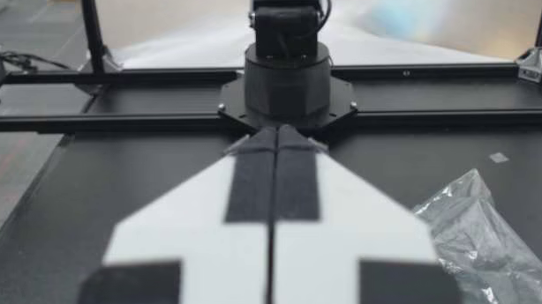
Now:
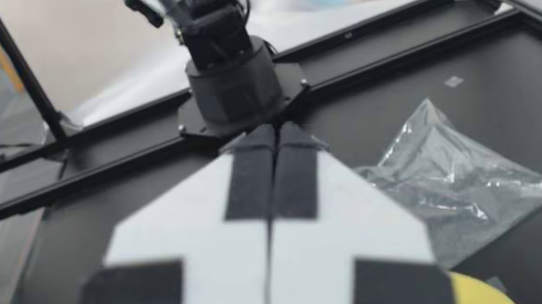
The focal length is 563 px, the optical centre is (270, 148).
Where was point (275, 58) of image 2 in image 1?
[331, 71]
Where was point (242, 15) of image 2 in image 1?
[319, 21]
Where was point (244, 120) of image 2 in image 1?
[284, 121]
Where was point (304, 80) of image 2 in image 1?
[354, 103]
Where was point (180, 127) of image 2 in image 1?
[220, 105]
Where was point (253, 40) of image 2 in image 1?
[320, 49]
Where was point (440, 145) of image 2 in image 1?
[479, 221]
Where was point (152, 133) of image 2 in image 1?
[188, 99]
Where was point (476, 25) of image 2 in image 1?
[535, 111]
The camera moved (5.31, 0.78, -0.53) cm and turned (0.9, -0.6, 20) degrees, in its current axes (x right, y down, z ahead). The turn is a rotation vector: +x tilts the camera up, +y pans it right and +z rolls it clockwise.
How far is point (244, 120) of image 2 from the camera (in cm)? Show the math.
Same point in image 1: (284, 121)
Lens distortion: small
With the camera's turn undone = (284, 121) rotated by (-0.9, 0.6, -20) degrees = (281, 125)
Shift in x = 281 - 244 = 37 px
Pixels from centre = 281 - 270 = 11 px
Depth = (focal length * move right - pixels from centre * move ahead) / shift = (563 * 5.31 - 11 * (-0.53)) / 37 = (2989.53 - (-5.83)) / 37 = 2995.36 / 37 = 81.0 cm
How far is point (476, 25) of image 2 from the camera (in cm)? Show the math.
Same point in image 1: (535, 111)
Lens distortion: small
With the camera's turn undone = (535, 111) rotated by (-0.9, 0.6, -20) degrees = (514, 30)
Shift in x = 514 - 476 = 38 px
Pixels from centre = 514 - 270 = 244 px
Depth = (focal length * move right - pixels from centre * move ahead) / shift = (563 * 5.31 - 244 * (-0.53)) / 38 = (2989.53 - (-129.32)) / 38 = 3118.85 / 38 = 82.1 cm
